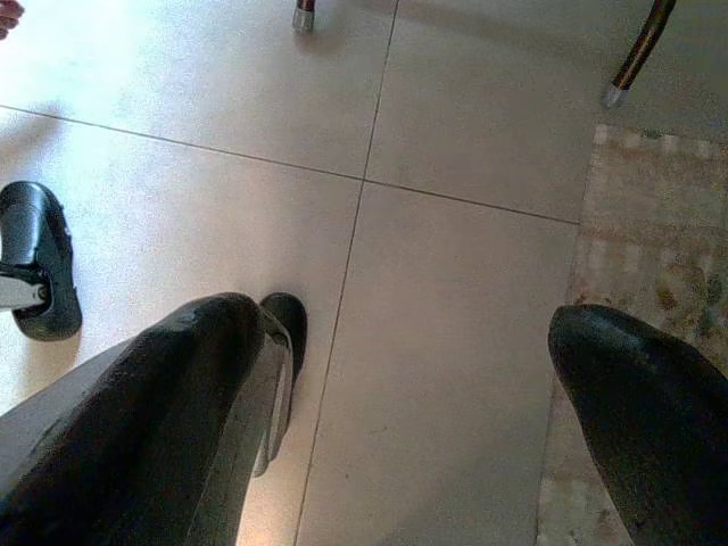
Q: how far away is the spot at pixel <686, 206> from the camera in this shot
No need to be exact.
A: 64cm
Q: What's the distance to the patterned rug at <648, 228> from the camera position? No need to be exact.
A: 64cm
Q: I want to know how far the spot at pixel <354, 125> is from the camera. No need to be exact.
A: 60cm
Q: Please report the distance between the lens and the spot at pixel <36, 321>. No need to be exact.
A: 56cm
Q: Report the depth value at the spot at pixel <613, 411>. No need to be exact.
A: 8cm
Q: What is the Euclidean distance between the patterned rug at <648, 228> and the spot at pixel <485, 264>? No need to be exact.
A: 24cm
